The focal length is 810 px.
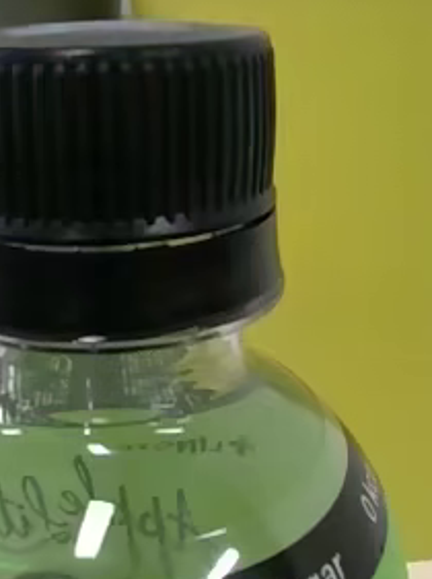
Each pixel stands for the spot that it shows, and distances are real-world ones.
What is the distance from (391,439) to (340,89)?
130mm

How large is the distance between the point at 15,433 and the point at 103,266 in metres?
0.021

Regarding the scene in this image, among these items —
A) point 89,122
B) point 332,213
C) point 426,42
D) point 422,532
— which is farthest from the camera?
point 422,532

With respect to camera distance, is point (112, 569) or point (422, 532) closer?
point (112, 569)

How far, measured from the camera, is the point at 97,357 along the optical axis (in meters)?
0.078

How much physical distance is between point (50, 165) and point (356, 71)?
0.186 meters

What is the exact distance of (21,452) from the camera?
8.0 cm

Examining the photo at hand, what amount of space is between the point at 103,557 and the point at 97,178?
0.035m

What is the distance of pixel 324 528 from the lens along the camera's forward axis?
8.5 cm

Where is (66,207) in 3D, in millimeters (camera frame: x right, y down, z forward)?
(-13, -7, 72)

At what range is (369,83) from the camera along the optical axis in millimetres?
243

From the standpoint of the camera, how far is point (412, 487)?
0.313 m

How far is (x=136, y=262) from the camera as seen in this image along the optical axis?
2.94 inches

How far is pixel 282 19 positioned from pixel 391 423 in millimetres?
146

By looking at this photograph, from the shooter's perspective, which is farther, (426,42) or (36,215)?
(426,42)

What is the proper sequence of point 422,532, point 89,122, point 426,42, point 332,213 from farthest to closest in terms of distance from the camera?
1. point 422,532
2. point 332,213
3. point 426,42
4. point 89,122

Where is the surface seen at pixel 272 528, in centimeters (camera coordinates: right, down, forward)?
(0.6, 2.4, 8.1)

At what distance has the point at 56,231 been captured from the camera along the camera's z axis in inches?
2.87

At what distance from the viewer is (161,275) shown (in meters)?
0.076

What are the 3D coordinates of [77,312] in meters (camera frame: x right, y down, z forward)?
(-0.013, 0.002, 0.075)

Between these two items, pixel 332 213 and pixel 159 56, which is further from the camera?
pixel 332 213

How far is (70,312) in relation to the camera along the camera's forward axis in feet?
0.248
